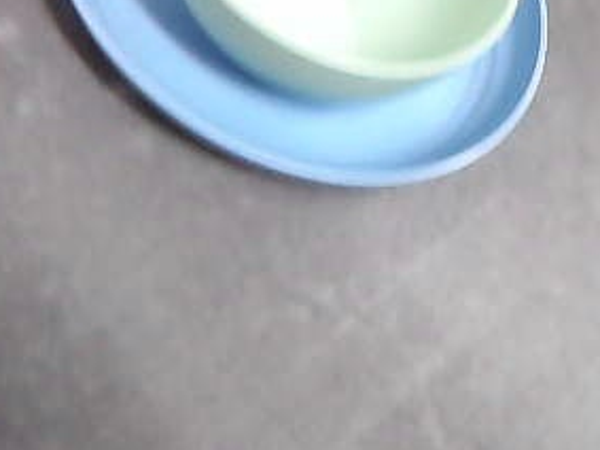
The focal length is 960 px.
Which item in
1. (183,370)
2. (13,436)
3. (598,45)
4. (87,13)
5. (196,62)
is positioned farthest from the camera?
(598,45)

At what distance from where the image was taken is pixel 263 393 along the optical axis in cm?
31.9

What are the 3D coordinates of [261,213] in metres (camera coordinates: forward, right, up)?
(0.350, -0.014, 0.004)

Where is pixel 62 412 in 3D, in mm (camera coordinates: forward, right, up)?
(298, -72, -57)

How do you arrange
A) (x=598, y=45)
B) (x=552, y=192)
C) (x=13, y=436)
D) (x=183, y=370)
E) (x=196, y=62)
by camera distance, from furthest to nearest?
(x=598, y=45) > (x=552, y=192) > (x=196, y=62) > (x=183, y=370) > (x=13, y=436)

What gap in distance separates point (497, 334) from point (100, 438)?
0.150m

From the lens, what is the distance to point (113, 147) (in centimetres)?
34.4

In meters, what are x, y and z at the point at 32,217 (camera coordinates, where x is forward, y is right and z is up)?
(0.323, -0.086, 0.002)

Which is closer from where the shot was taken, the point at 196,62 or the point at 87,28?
the point at 87,28

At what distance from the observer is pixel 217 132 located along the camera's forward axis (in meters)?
0.335

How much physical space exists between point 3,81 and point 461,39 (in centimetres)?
16.6

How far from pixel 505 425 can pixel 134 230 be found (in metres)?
0.148

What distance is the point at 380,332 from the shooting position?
0.343 metres

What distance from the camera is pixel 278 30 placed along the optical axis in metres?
0.327

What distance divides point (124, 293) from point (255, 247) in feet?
0.162

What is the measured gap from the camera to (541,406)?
0.349 metres

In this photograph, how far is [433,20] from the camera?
40.0cm

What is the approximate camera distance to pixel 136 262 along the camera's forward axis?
0.327 metres

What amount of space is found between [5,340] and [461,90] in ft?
0.666

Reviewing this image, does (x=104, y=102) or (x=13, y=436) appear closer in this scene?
(x=13, y=436)

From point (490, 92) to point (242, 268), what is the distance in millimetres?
132

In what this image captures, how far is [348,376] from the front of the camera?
331 millimetres

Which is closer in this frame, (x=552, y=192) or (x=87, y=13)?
(x=87, y=13)
